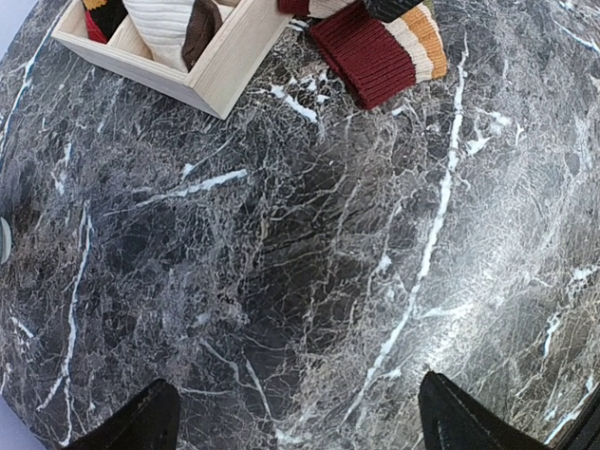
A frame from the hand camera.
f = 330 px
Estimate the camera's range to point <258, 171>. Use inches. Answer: About 7.9 in.
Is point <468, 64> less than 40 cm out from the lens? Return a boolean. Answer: True
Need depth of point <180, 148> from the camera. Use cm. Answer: About 20.7 cm.
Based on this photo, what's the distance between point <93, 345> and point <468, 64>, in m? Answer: About 0.350 m.
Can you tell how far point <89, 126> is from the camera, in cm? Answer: About 21.9 cm.
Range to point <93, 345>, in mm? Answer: About 213 mm.
